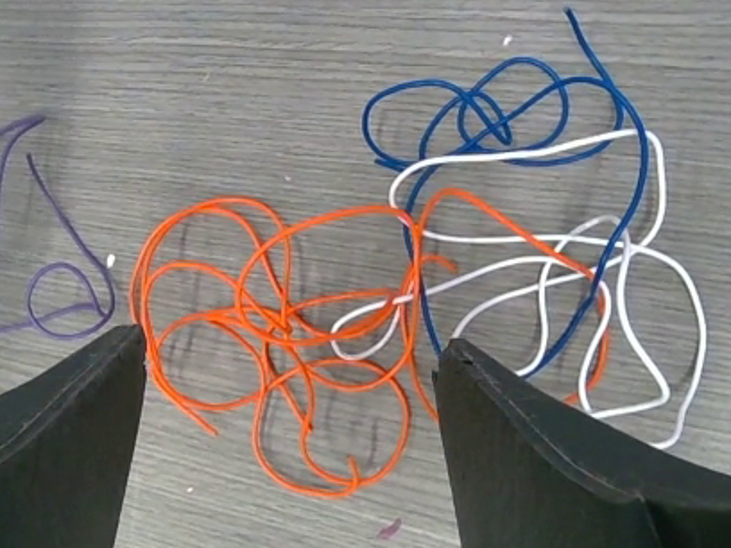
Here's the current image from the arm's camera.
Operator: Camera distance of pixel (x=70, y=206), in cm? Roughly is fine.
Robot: Around 28 centimeters.
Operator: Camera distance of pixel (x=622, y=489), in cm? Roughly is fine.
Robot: Around 7 centimeters.
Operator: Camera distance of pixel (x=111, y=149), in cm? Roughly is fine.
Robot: Around 28 centimeters.
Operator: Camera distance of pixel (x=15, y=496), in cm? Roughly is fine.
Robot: Around 8 centimeters.
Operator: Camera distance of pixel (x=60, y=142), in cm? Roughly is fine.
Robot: Around 28 centimeters.
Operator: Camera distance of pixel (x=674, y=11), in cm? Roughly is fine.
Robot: Around 23 centimeters.
